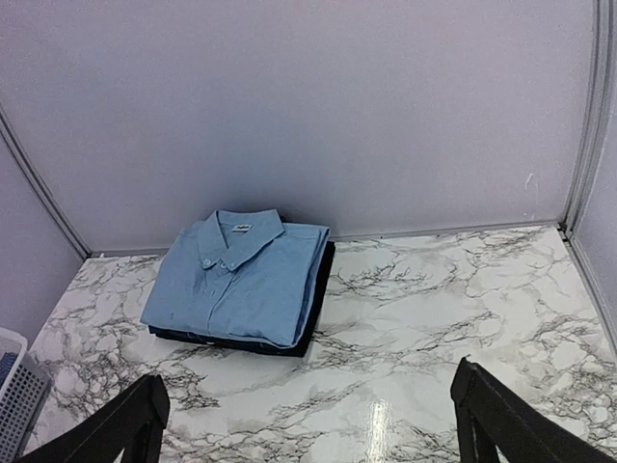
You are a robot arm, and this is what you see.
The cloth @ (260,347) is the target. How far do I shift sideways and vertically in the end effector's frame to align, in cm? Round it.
It's 5 centimetres left and 25 centimetres down in the gripper's frame.
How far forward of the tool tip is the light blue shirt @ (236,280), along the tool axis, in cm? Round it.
Roughly 34 centimetres ahead of the tips.
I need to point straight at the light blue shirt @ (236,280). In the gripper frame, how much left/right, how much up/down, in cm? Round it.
Go 9 centimetres left and 19 centimetres down.
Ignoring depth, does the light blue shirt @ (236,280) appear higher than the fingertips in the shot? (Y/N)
Y.
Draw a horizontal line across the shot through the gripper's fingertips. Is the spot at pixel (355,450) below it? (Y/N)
Y.
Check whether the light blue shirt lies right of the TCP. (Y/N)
N.
